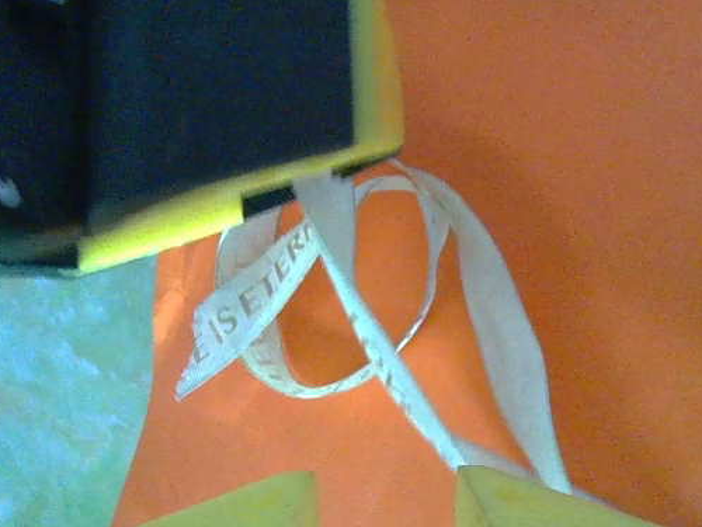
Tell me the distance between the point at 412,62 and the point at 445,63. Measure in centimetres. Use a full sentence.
A string stretched from the point at 412,62 to the point at 445,63 would measure 1.2 cm.

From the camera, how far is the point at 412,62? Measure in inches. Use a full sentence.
Measured from the camera, the point at 412,62 is 7.3 in away.

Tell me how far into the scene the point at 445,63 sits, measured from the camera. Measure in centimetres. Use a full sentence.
Seen from the camera, the point at 445,63 lies at a depth of 18.2 cm.

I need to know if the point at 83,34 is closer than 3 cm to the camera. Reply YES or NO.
NO

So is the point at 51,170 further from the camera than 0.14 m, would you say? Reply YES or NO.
NO

